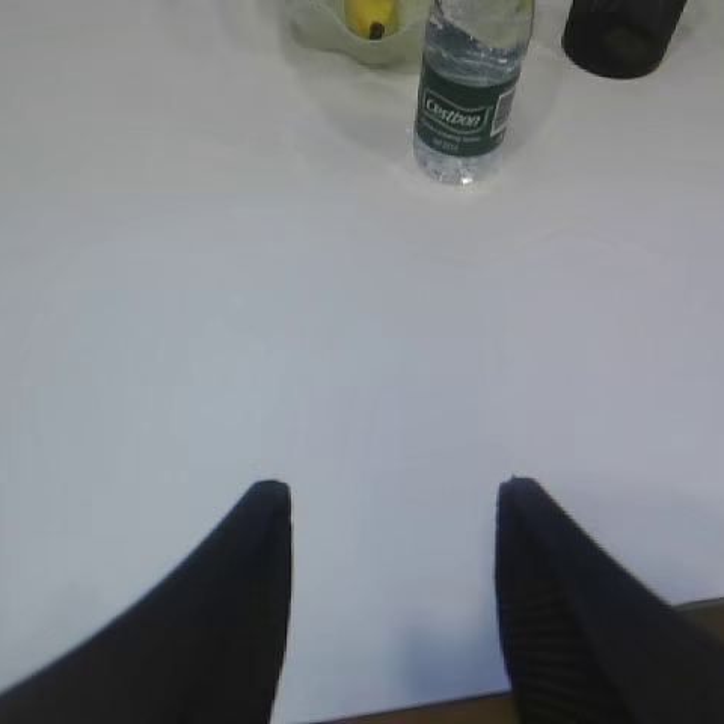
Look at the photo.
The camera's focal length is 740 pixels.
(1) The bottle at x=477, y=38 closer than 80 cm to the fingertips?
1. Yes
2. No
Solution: 1. Yes
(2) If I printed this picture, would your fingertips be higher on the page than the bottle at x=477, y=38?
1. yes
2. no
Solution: 2. no
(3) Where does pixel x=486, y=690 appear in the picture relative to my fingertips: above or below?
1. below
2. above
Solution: 1. below
